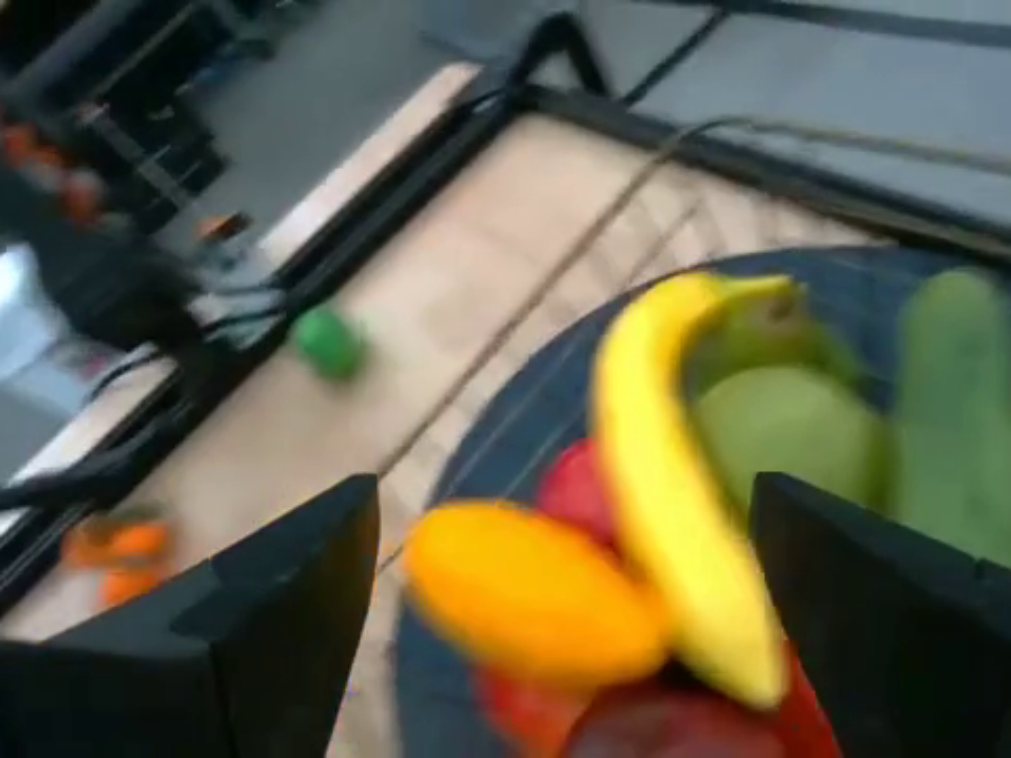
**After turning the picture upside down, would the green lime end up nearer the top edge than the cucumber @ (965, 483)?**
No.

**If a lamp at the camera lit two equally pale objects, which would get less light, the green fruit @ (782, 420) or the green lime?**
The green lime.

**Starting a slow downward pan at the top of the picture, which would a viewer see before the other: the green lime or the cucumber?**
The green lime.

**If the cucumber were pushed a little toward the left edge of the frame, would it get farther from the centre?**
No.

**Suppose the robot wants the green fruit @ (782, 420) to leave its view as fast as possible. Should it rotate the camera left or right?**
Left.

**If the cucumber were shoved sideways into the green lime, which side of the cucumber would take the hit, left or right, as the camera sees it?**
Left.

